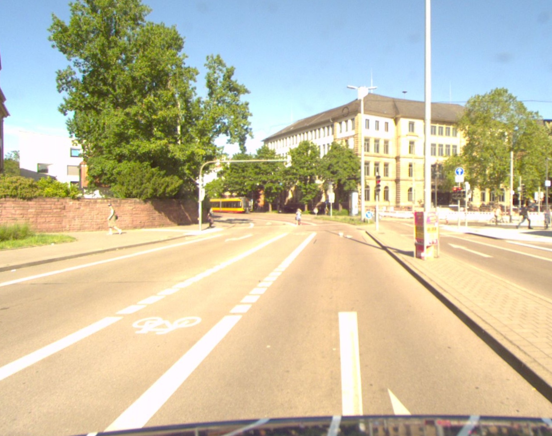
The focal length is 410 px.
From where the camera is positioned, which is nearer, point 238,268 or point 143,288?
point 143,288

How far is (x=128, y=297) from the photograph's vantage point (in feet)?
28.5

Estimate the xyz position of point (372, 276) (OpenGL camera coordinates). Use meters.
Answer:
(2.40, -1.42, -9.66)

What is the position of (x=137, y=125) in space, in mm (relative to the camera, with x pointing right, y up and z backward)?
(-10684, 7441, -34711)

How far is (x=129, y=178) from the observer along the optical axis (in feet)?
105

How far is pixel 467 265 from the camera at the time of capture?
10596 millimetres

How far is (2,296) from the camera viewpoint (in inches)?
379

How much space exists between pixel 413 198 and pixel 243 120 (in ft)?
129

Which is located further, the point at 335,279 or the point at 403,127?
the point at 403,127

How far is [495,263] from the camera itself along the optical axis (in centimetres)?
1106

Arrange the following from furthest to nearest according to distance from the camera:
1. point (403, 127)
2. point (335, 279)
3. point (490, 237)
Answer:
point (403, 127) → point (490, 237) → point (335, 279)

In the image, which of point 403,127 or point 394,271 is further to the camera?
point 403,127

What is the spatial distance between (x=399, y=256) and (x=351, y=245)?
5.42m

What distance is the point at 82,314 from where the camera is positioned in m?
7.48

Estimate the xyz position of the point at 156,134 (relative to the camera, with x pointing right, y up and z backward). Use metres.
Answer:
(-9.12, 6.65, -34.16)

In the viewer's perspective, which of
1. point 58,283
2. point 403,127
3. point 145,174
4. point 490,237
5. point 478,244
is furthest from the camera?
point 403,127

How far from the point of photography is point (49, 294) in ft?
31.2

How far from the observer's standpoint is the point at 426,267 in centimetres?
977

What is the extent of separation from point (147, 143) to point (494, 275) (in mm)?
28764

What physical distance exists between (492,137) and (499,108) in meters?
4.93

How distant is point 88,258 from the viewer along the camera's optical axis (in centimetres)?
1623

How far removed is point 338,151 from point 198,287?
6263 cm

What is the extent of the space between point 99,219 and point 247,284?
76.3 feet
